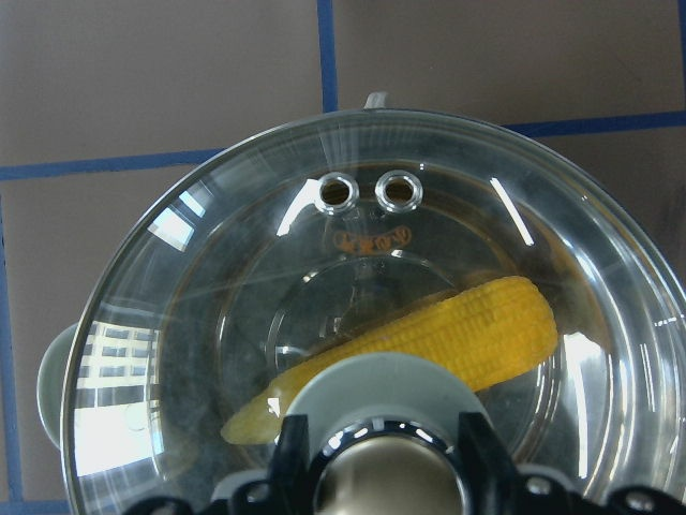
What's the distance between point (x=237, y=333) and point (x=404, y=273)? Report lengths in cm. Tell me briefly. The distance of point (x=237, y=333) from point (x=404, y=273) is about 10.2 centimeters.
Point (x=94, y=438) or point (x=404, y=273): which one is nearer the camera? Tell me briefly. Between point (x=94, y=438) and point (x=404, y=273), the one that comes first in depth is point (x=94, y=438).
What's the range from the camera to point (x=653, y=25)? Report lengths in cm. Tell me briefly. From the viewpoint of this photo, point (x=653, y=25) is 32.4 centimeters away.
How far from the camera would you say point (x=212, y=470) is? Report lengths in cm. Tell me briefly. From the lens, point (x=212, y=470) is about 24.5 centimeters away.
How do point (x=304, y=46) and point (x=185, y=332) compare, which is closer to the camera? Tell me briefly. In the depth comparison of point (x=304, y=46) and point (x=185, y=332), the closer one is point (x=185, y=332).
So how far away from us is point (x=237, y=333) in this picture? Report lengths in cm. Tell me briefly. From the viewpoint of this photo, point (x=237, y=333) is 27.2 centimeters away.
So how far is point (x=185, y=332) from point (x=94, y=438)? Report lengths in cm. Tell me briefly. The vector from point (x=185, y=332) to point (x=94, y=438) has a length of 6.2 centimeters.
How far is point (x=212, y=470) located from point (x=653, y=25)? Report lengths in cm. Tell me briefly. The vector from point (x=212, y=470) to point (x=653, y=25) has a length of 38.0 centimeters.
